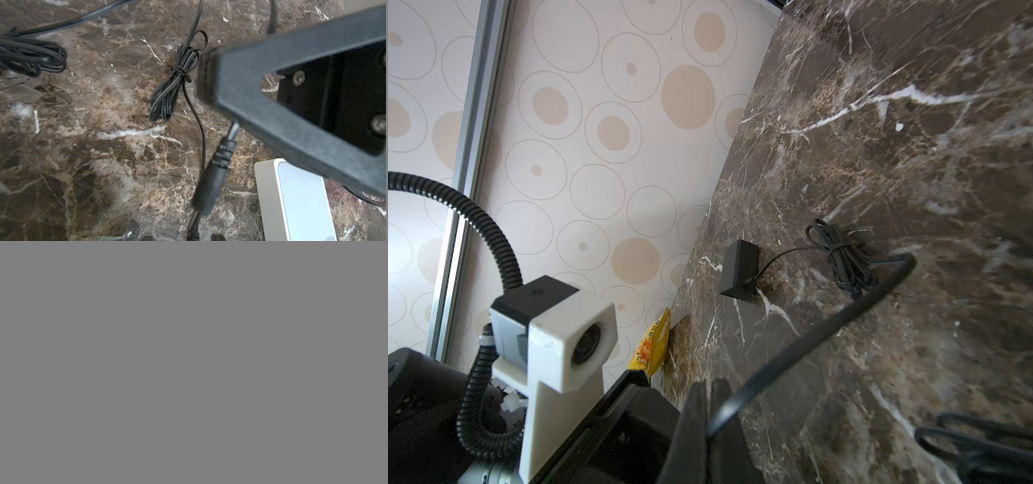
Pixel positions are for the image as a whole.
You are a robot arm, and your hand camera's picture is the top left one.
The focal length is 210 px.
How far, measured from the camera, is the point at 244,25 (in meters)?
0.251

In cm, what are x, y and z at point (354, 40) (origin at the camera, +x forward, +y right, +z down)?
(7.1, 5.0, -2.3)

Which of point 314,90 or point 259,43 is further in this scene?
point 314,90

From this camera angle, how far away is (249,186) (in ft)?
0.618

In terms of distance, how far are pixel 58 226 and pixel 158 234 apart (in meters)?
0.058

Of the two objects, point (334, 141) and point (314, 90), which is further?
point (314, 90)

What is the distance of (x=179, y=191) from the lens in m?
0.150

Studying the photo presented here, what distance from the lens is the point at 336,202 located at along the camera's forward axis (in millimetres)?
258

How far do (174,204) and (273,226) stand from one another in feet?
0.290

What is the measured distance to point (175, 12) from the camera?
19.6cm

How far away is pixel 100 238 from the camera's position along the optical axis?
0.115 metres

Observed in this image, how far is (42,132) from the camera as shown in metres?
0.114

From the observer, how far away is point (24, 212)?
0.101m

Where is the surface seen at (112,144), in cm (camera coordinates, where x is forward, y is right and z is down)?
(13.3, -5.1, 1.5)

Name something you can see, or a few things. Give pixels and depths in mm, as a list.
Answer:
- white switch (306, 233): 179 mm

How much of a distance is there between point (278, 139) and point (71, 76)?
0.124 metres

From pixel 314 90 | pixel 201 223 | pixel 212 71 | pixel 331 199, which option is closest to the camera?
pixel 212 71

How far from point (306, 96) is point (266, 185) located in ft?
0.340
